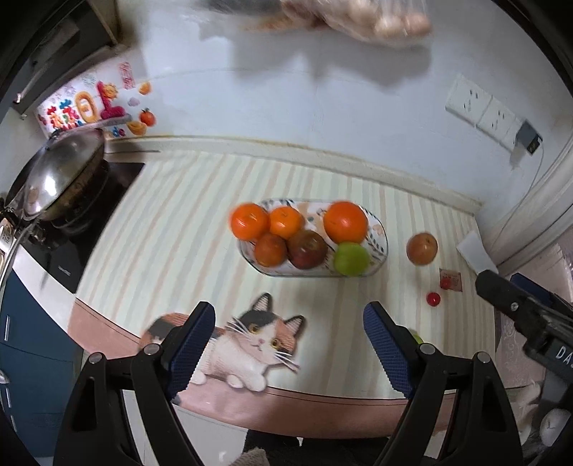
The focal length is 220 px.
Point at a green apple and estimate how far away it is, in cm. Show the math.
Pixel: (351, 257)
Endpoints: (351, 242), (351, 276)
Size in the image = 276 - 242 = 34 px
Physical size ≈ 5.3 cm
Distance = focal length × physical size / size in the image = 220 × 5.3 / 34 = 34.3 cm
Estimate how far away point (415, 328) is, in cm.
33.8
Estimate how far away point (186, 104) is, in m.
0.41
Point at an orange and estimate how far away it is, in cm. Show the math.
Pixel: (345, 220)
Endpoints: (323, 222), (367, 221)
Size in the image = √((367 - 323)² + (222 - 221)²) = 44 px
Physical size ≈ 7.7 cm
Distance = focal length × physical size / size in the image = 220 × 7.7 / 44 = 38.5 cm
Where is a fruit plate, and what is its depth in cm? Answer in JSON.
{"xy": [313, 211], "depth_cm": 43.0}
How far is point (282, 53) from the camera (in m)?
0.29
